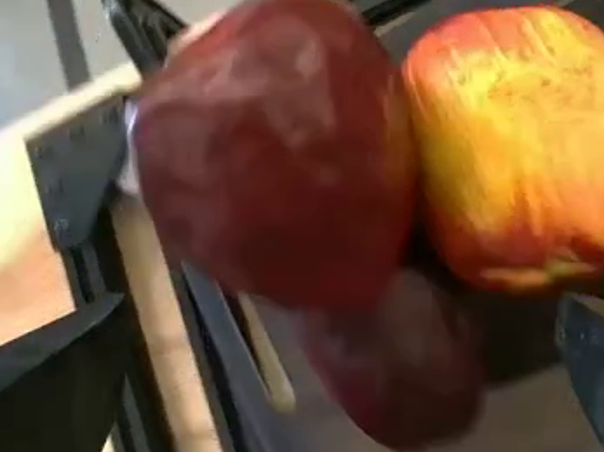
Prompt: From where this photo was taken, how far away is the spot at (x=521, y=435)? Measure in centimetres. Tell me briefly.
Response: Relative to the camera, the spot at (x=521, y=435) sits at a depth of 22.5 cm.

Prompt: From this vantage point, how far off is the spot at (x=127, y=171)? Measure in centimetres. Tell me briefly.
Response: The range from the camera to the spot at (x=127, y=171) is 26.5 cm.

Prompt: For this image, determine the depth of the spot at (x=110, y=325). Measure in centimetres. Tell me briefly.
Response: The distance from the camera to the spot at (x=110, y=325) is 9.4 cm.

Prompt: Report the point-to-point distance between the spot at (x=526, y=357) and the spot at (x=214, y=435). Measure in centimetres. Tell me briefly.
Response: A string stretched from the spot at (x=526, y=357) to the spot at (x=214, y=435) would measure 14.2 cm.

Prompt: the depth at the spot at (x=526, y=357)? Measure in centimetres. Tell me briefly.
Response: In this image, the depth of the spot at (x=526, y=357) is roughly 22.4 cm.

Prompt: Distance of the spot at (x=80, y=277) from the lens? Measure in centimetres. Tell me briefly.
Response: The spot at (x=80, y=277) sits 27.2 cm from the camera.

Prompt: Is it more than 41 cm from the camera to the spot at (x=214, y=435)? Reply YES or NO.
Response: NO

